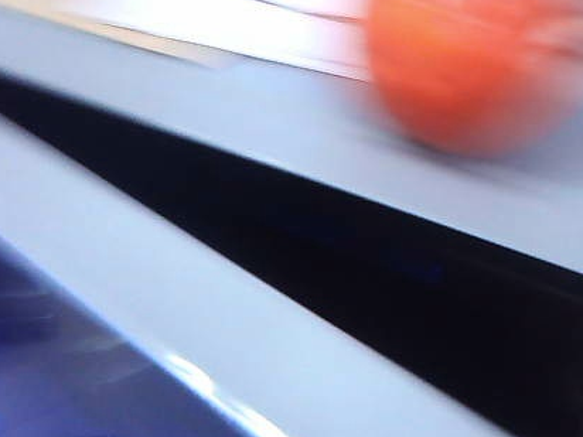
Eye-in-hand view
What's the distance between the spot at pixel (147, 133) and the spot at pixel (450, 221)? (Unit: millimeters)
About 104 millimeters
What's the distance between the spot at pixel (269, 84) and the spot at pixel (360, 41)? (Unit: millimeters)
About 68 millimeters
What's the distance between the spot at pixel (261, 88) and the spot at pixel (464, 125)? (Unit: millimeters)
About 88 millimeters
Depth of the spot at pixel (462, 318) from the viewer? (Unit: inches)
About 7.9 inches
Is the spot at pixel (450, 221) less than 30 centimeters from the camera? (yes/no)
Yes
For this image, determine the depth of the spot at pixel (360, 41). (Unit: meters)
About 0.184 meters
